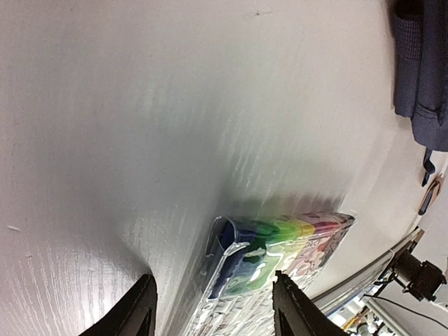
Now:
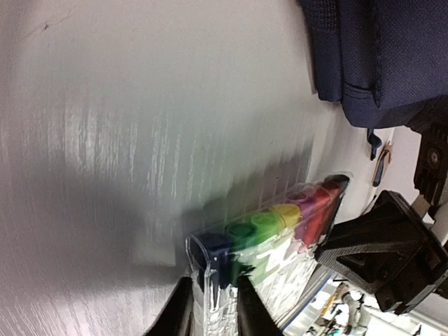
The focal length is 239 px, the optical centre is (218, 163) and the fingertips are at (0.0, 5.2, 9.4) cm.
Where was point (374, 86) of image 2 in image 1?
[440, 108]
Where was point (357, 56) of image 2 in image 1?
[430, 83]
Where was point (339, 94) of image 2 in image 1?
[411, 112]
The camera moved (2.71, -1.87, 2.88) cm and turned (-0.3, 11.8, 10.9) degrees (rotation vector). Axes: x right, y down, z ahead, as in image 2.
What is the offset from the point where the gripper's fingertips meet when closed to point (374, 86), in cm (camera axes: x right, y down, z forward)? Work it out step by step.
Match in image 1: (440, 108)
Lens distortion: too large to triangulate
Estimated depth ~ 8.3 cm
Right of the camera ~ 6.7 cm
Down from the camera ~ -3.3 cm
Offset = (right, down, depth) - fingertips = (6.7, -3.3, 8.3) - (0.0, 5.2, 9.4) = (6.7, -8.5, -1.1) cm
Between the fingers? no
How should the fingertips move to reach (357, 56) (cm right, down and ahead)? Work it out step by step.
Match in image 1: (430, 83)
Lens distortion: too large to triangulate
Estimated depth ~ 8.1 cm
Right of the camera ~ 5.8 cm
Down from the camera ~ -4.5 cm
Offset = (right, down, depth) - fingertips = (5.8, -4.5, 8.1) - (0.0, 5.2, 9.4) = (5.8, -9.7, -1.3) cm
Between the fingers? no
